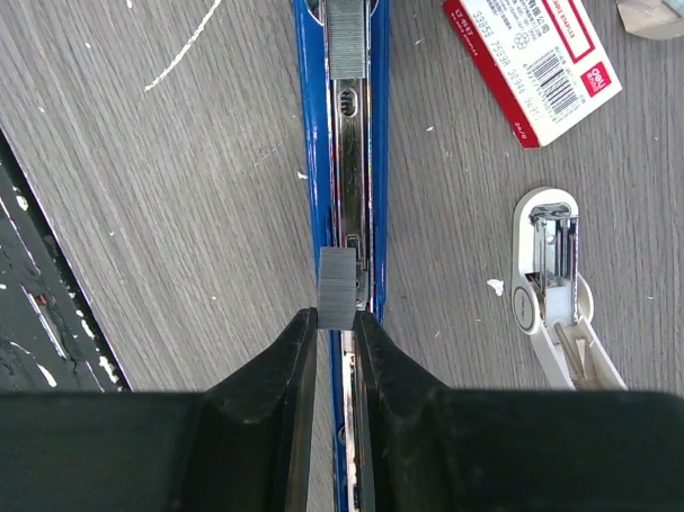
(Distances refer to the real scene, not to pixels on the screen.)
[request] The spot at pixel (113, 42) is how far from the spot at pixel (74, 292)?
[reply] 0.111 metres
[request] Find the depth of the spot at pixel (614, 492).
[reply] 0.029 metres
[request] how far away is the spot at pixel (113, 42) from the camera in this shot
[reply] 0.173 metres
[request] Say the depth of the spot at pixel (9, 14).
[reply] 0.168 metres
